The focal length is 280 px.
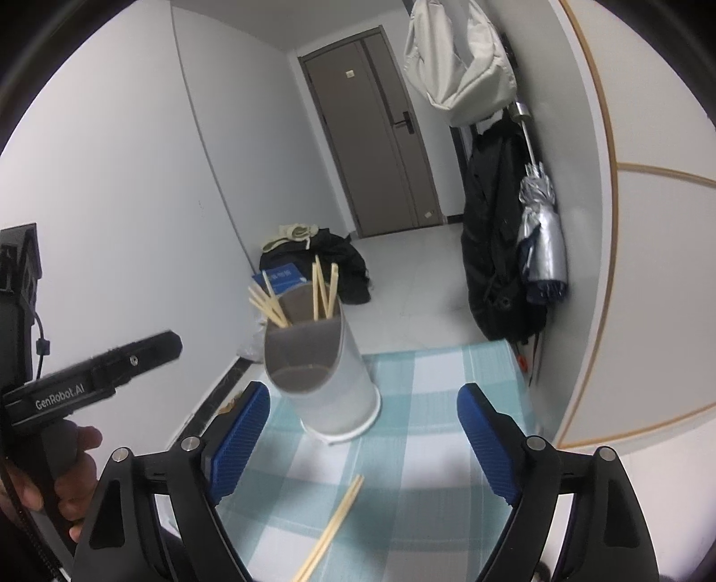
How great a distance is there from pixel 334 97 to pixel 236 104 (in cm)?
110.7

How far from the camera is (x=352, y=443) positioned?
1.057 feet

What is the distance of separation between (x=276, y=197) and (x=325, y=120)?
1.16 meters

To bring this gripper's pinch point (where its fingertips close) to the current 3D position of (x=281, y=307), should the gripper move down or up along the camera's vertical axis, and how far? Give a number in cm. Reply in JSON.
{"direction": "up", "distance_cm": 4.0}

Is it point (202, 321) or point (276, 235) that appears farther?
point (276, 235)

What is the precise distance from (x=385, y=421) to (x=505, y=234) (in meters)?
0.36

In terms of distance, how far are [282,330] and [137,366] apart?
220 mm

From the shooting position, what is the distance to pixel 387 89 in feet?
6.01

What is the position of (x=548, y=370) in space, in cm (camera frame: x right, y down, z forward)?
(41.6, 13.8, 51.7)

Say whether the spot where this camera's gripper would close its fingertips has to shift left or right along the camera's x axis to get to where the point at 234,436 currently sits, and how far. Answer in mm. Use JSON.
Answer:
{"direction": "left", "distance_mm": 44}

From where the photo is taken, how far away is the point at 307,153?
207.0cm

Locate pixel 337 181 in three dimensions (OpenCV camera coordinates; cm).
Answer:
(-27.0, -123.2, 245.0)

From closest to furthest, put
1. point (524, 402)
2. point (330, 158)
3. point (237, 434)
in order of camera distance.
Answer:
point (237, 434) < point (524, 402) < point (330, 158)

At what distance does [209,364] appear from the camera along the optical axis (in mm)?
1119

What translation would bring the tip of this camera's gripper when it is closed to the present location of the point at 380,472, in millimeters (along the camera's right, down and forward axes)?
(16, 148, 145)

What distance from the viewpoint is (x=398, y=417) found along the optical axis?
0.34 metres

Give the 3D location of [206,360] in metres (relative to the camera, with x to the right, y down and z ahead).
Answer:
(-0.728, 0.232, 1.104)

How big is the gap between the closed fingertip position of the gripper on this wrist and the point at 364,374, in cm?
20.7

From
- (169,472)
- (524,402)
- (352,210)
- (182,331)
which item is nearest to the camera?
(169,472)

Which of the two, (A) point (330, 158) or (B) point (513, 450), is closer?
(B) point (513, 450)

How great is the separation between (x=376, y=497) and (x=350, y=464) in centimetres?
5.7

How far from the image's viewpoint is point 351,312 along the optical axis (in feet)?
4.96

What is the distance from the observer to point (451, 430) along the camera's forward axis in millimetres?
295

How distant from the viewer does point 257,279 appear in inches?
56.70

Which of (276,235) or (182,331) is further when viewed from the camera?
(276,235)

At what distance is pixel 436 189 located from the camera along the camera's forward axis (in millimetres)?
2273

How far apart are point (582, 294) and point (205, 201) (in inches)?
58.06
